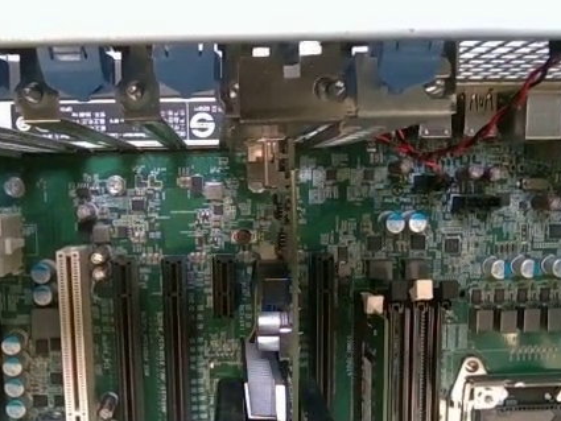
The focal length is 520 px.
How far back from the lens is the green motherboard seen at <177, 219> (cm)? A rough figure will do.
About 21 cm.
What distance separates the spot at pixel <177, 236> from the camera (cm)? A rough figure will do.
About 21 cm.
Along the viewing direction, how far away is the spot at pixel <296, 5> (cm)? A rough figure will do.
About 6 cm.
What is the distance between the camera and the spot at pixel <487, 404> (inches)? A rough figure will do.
About 9 in.
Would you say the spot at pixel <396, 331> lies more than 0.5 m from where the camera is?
No.
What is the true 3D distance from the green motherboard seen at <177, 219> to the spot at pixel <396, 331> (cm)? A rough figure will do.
About 10 cm.
